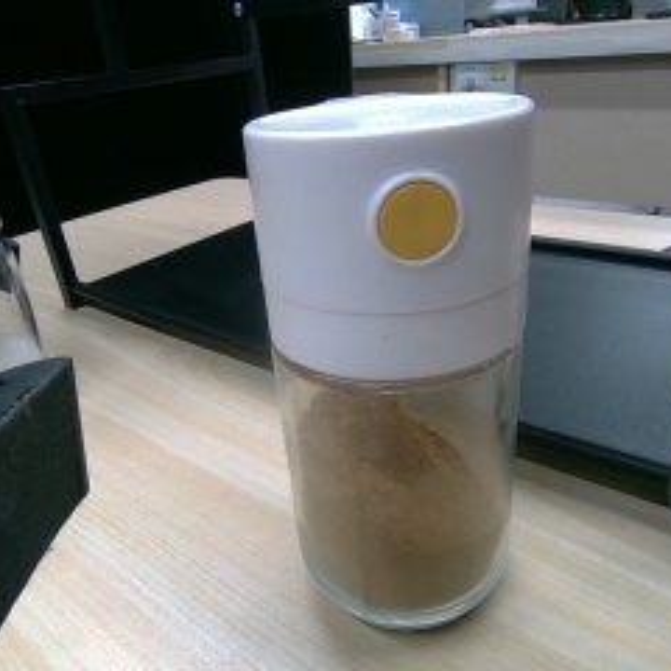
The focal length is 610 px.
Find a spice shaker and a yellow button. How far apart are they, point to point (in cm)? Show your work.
Spice shaker: pixel (387, 174), depth ≈ 11.4 cm
Yellow button: pixel (420, 213), depth ≈ 11.7 cm
Difference across the image ≈ 1.0 cm
Depth difference = 11.7 - 11.4 = 0.3 cm
Straight-line distance = sqrt(difference across the image^2 + depth difference^2) = sqrt(1.0^2 + 0.3^2) = 1.0 cm
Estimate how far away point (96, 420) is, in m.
0.30
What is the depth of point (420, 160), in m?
0.11
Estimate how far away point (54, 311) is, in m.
0.43
